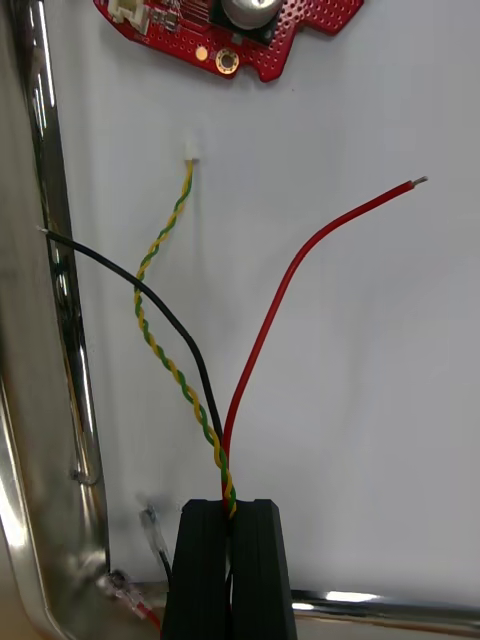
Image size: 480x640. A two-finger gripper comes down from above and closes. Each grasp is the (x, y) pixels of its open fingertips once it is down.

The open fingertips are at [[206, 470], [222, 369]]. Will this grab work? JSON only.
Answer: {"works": true}

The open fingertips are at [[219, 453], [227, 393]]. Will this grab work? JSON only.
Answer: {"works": true}

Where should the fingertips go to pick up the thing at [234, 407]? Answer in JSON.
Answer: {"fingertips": [[184, 411], [260, 436]]}

